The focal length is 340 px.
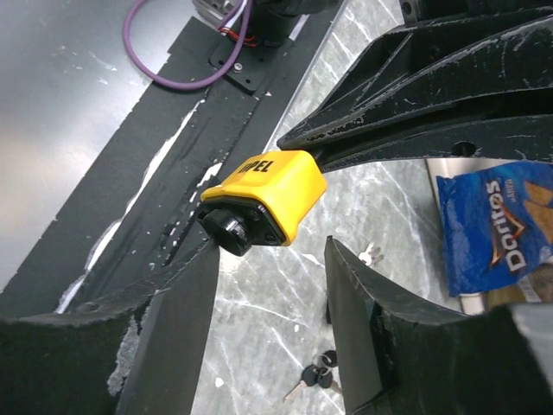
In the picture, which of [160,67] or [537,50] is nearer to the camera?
[537,50]

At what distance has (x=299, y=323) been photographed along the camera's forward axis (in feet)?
1.363

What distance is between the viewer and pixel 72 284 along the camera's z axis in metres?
0.327

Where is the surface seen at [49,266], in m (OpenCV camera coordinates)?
(-0.223, 0.058, 0.322)

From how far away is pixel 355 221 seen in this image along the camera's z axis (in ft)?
1.559

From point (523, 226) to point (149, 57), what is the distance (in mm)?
577

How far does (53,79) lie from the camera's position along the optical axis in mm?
354

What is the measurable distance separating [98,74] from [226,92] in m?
0.146

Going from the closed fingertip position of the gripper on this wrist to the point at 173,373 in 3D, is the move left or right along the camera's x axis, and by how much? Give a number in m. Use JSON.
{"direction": "left", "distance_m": 0.023}

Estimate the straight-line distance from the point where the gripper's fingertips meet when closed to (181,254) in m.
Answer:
0.257

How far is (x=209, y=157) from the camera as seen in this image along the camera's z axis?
16.07 inches

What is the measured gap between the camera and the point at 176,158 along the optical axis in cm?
39.0

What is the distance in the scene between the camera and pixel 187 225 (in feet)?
1.263

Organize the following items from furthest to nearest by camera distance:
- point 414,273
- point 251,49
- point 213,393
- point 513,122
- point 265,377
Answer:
point 414,273
point 251,49
point 265,377
point 213,393
point 513,122

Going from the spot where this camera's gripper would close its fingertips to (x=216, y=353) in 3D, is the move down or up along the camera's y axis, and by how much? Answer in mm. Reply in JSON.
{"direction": "down", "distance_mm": 143}

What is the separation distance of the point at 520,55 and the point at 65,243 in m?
0.375

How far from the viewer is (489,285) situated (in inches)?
19.08

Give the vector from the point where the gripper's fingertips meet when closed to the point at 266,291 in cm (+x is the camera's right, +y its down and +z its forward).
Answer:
(-1.4, 8.4, 25.8)

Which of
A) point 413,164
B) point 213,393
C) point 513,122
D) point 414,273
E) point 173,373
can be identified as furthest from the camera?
point 413,164

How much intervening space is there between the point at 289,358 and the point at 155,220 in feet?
0.731

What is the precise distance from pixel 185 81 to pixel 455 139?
1.158ft

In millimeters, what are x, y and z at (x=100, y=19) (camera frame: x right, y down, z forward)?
(-208, -213, 384)

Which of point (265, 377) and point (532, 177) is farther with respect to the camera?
point (532, 177)

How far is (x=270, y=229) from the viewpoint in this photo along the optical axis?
130 mm

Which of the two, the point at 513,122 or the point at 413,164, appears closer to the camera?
the point at 513,122

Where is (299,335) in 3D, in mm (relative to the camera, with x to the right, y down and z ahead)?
(20, 157, 413)

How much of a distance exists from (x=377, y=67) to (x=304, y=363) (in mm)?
353
